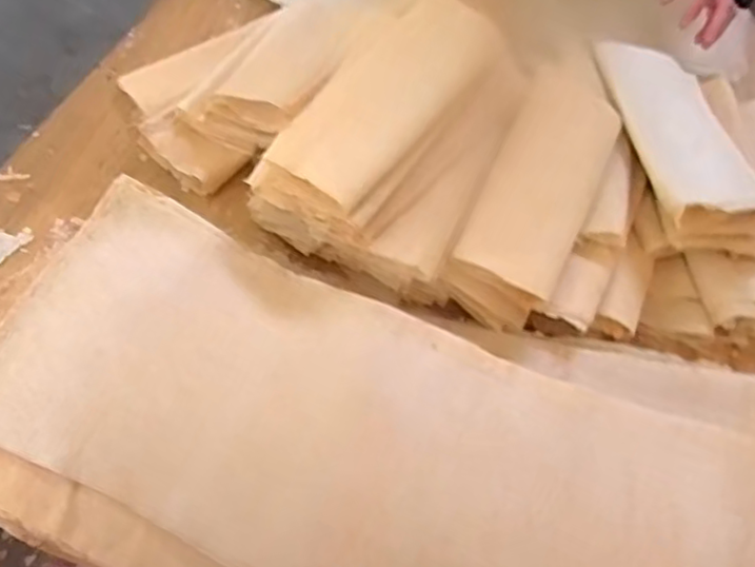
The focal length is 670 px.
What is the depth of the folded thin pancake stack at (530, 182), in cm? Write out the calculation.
Endpoints: (592, 80), (479, 321)
Physical span ≈ 28.6 cm
Apparent span = √((592 − 479)² + (321 − 80)²) = 266 px
Depth = focal length × physical span ÷ apparent span = 670 × 28.6 ÷ 266 = 72.0 cm
